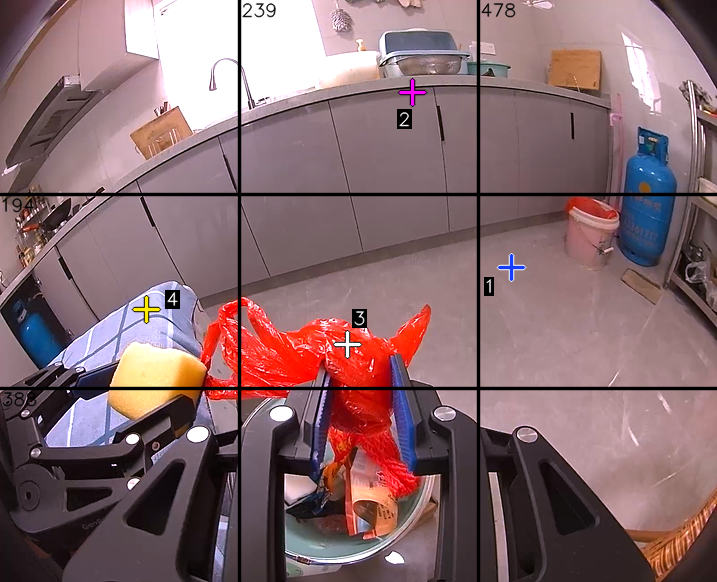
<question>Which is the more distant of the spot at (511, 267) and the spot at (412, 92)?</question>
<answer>The spot at (511, 267)</answer>
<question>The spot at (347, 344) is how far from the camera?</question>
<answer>Roughly 11.2cm</answer>
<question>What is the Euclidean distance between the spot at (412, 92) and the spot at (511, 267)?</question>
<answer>Roughly 80.6cm</answer>
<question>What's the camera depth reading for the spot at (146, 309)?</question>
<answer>Roughly 36.2cm</answer>
